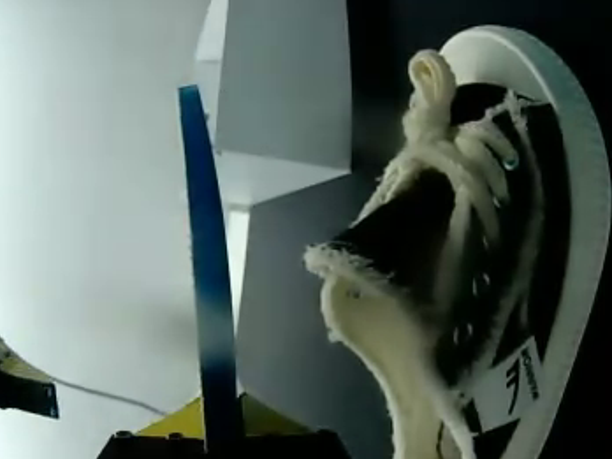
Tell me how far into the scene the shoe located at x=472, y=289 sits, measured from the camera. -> 4.8 in
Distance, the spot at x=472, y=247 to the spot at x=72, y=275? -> 52.3 in
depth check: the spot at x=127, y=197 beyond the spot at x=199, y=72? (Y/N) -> Y
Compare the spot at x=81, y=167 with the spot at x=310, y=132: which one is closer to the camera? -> the spot at x=310, y=132
